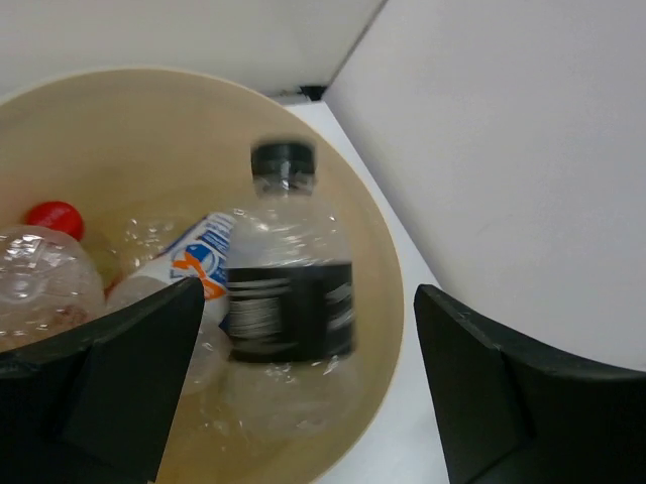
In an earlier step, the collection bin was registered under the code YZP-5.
**Question:** Report the depth value at point (530, 232).
**Answer:** 50.8 cm

**Question:** If I'm looking through this camera, how far away is the red-capped bottle at (45, 265)?
**Answer:** 20.4 cm

**Question:** What's the camera's distance to the blue-white bottle at (197, 256)?
**Answer:** 21.0 cm

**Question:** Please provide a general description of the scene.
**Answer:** A gripper with two dark fingers is positioned over a round, cream-coloured container holding several bottles. The container rests on a white surface, with plain, pale walls behind and beside it.

**Question:** Judging from the image, how far is the red-capped bottle at (45, 265) from the blue-white bottle at (197, 256)?
**Answer:** 7.8 cm

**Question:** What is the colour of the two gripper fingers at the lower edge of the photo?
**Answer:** Black

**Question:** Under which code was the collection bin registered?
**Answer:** The collection bin was registered under the code YZP-5.

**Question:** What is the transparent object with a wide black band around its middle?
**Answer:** It is a clear plastic bottle with a black label.

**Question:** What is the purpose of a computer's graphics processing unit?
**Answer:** A graphics processing unit performs many calculations in parallel, chiefly to render images and video.

